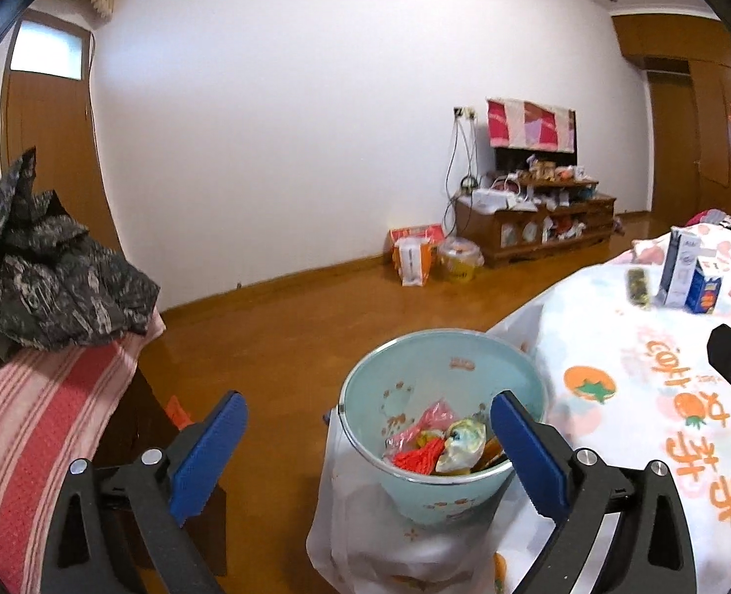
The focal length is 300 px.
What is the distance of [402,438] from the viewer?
0.389 m

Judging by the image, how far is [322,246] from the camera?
6.691 ft

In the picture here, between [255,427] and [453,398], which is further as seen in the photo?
[255,427]

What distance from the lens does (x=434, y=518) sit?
28.8 centimetres

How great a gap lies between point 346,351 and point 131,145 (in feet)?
6.357

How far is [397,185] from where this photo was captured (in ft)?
6.422

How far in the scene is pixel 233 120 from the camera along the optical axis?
153.1 centimetres

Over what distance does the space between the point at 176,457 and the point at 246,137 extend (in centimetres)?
197.9

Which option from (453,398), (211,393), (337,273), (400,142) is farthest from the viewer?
(337,273)

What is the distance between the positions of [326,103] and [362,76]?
30.5cm

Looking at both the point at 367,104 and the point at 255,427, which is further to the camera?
the point at 367,104

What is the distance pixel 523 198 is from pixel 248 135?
1.785 meters

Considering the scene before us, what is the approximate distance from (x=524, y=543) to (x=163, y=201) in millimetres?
2239

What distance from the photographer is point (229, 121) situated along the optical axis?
1529 mm

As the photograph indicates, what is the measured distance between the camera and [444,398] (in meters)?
0.426

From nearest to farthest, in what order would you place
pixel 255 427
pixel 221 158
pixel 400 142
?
1. pixel 255 427
2. pixel 221 158
3. pixel 400 142

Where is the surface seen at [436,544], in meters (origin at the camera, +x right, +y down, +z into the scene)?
(0.097, 0.339, 0.306)

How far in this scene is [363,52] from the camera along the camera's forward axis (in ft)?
4.938

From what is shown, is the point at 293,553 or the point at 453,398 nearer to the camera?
the point at 453,398

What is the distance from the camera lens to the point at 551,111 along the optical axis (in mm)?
1718

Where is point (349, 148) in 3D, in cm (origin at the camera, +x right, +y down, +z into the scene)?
(-10.0, -95.5, 178.4)

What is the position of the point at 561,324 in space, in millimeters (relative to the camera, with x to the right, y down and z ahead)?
(257, 33, 339)
